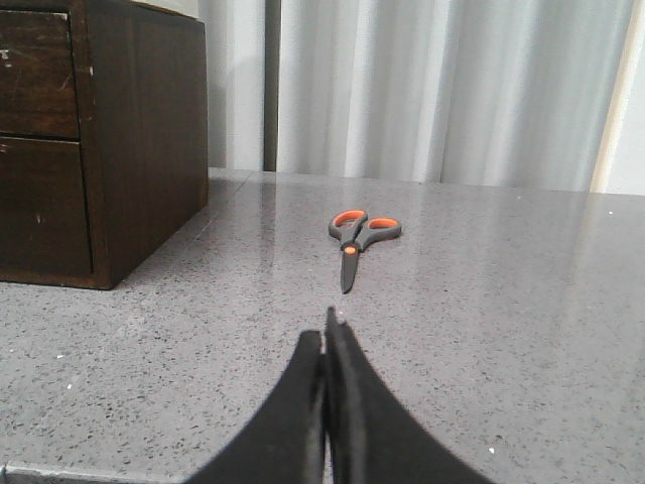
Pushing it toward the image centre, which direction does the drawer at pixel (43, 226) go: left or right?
Right.
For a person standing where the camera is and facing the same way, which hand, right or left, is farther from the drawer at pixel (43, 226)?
Right.
